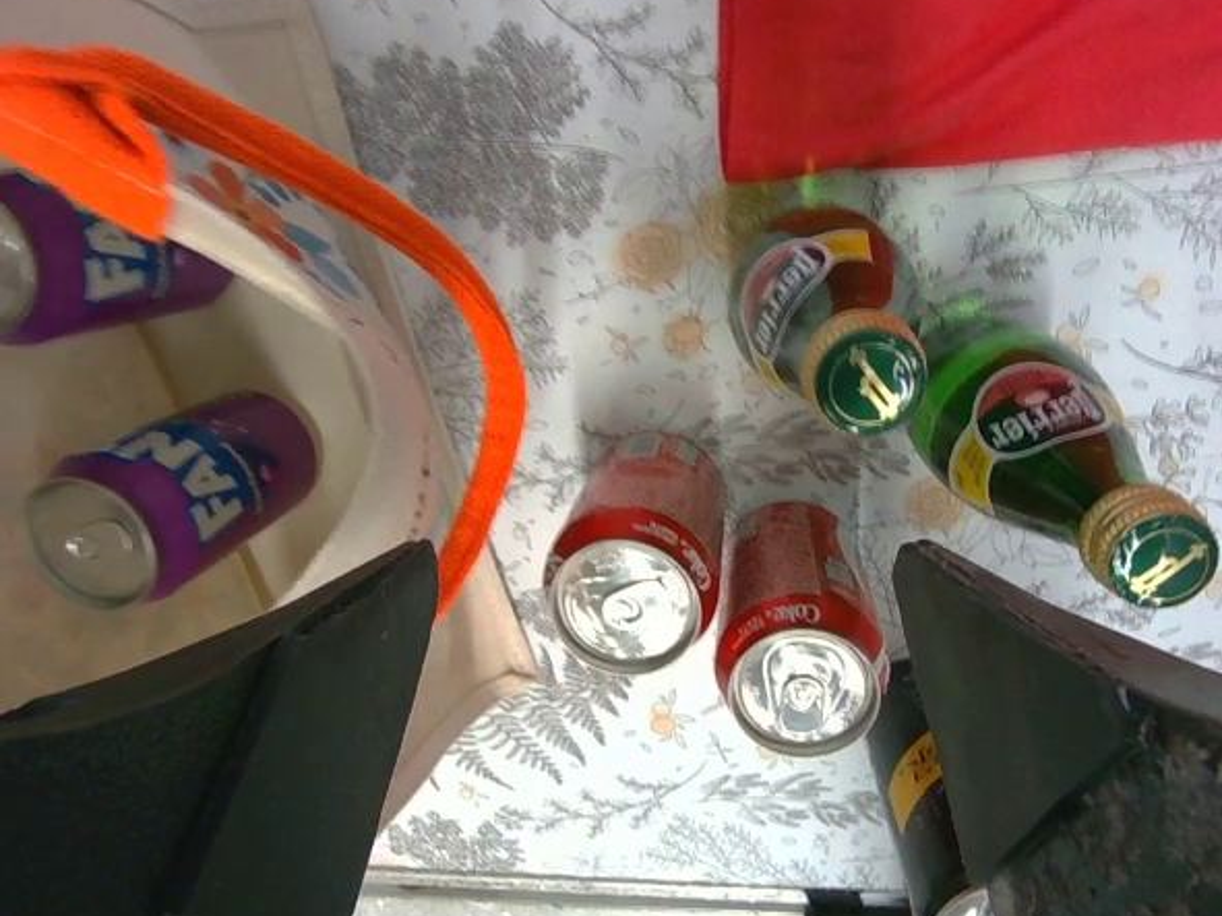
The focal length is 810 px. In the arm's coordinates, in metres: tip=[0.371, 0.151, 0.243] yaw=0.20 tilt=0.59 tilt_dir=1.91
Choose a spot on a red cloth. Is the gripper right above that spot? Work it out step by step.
Red cloth: at (875, 50)
Where the gripper would land: (718, 339)
Error right in the image ≈ 0.062 m
Error up in the image ≈ 0.118 m
Image right, in the arm's axes = (cos(yaw), sin(yaw)) = (cos(0.20), sin(0.20)) = (0.980, 0.199)
Image up, in the arm's axes = (-sin(yaw), cos(yaw)) = (-0.199, 0.980)
Move = error right · image right + error up · image up = 0.062 · (0.980, 0.199) + 0.118 · (-0.199, 0.980) = (0.037, 0.128) m
Goal = tip + move = (0.371, 0.151) + (0.037, 0.128) = (0.408, 0.279) m
Distance to move = √(0.037² + 0.128²) = 0.133 m
Lined up (within 0.02 m)? 0.133 ≥ 0.02, so no
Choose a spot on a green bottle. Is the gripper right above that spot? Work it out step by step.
Green bottle: at (1018, 422)
Where the gripper would land: (718, 339)
Error right in the image ≈ 0.097 m
Error up in the image ≈ -0.004 m
Image right, in the arm's axes = (cos(yaw), sin(yaw)) = (cos(0.20), sin(0.20)) = (0.980, 0.199)
Image up, in the arm's axes = (-sin(yaw), cos(yaw)) = (-0.199, 0.980)
Move = error right · image right + error up · image up = 0.097 · (0.980, 0.199) + (-0.004) · (-0.199, 0.980) = (0.096, 0.015) m
Goal = tip + move = (0.371, 0.151) + (0.096, 0.015) = (0.467, 0.166) m
Distance to move = √(0.096² + 0.015²) = 0.097 m
Lined up (within 0.02 m)? 0.097 ≥ 0.02, so no
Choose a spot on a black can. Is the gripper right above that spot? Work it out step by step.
Black can: at (917, 764)
Where the gripper would land: (718, 339)
Error right in the image ≈ 0.088 m
Error up in the image ≈ -0.163 m
Image right, in the arm's axes = (cos(yaw), sin(yaw)) = (cos(0.20), sin(0.20)) = (0.980, 0.199)
Image up, in the arm's axes = (-sin(yaw), cos(yaw)) = (-0.199, 0.980)
Move = error right · image right + error up · image up = 0.088 · (0.980, 0.199) + (-0.163) · (-0.199, 0.980) = (0.119, -0.142) m
Goal = tip + move = (0.371, 0.151) + (0.119, -0.142) = (0.490, 0.009) m
Distance to move = √(0.119² + (-0.142)²) = 0.185 m
Lined up (within 0.02 m)? 0.185 ≥ 0.02, so no
